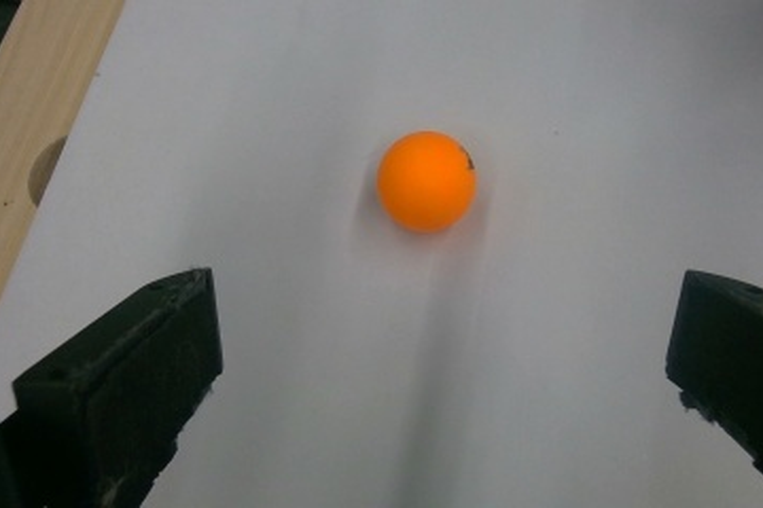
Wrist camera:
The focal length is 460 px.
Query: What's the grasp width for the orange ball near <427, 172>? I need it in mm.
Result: 38 mm
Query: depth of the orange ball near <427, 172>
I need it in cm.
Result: 17.5 cm
